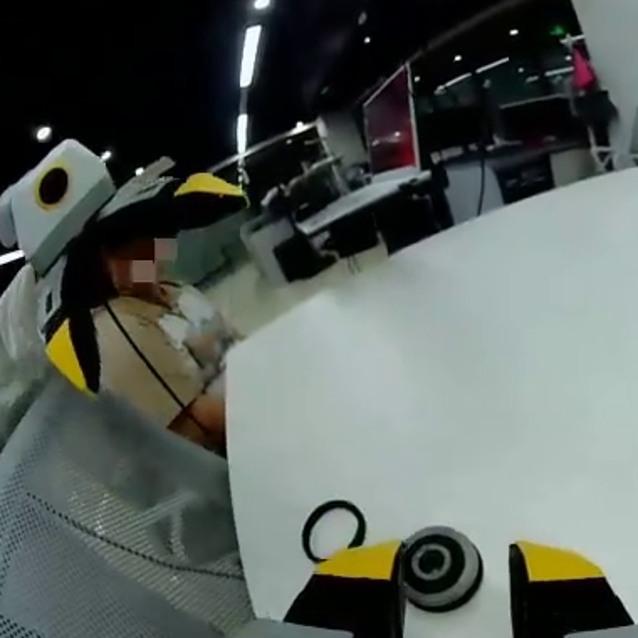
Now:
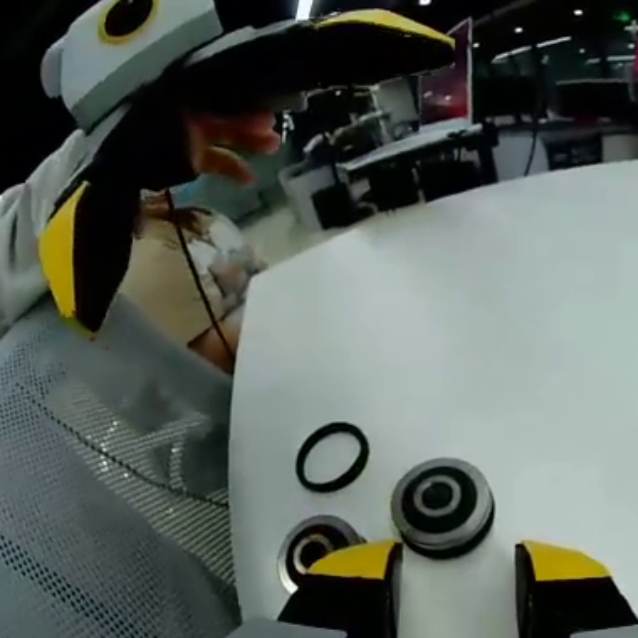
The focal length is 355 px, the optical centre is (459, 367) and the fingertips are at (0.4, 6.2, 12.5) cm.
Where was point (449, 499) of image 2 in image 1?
[441, 563]
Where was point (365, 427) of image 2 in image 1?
[358, 501]
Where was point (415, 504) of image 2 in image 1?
[413, 570]
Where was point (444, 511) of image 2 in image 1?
[438, 574]
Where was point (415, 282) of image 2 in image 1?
[386, 347]
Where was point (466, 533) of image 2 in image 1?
[459, 589]
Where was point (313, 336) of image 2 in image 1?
[296, 414]
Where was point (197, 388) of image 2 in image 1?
[193, 475]
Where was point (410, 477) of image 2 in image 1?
[406, 546]
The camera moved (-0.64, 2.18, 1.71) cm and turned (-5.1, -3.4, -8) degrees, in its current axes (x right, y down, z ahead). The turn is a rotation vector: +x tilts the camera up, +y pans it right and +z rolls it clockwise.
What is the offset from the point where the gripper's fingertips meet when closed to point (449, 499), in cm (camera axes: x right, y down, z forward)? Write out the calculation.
Match in image 1: (441, 563)
Lens distortion: too large to triangulate
Depth ~ 13.5 cm
Right of the camera ~ -0.4 cm
Down from the camera ~ 5.3 cm
Offset = (right, down, depth) - fingertips = (-0.4, 5.3, 13.5) - (0.4, 6.2, 12.5) = (-0.8, -0.9, 1.0) cm
Between the fingers? maybe
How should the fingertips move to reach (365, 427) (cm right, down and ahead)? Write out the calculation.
Match in image 1: (358, 501)
Lens distortion: too large to triangulate
Depth ~ 19.9 cm
Right of the camera ~ -5.5 cm
Down from the camera ~ 3.5 cm
Offset = (right, down, depth) - fingertips = (-5.5, 3.5, 19.9) - (0.4, 6.2, 12.5) = (-5.9, -2.7, 7.4) cm
Between the fingers? no
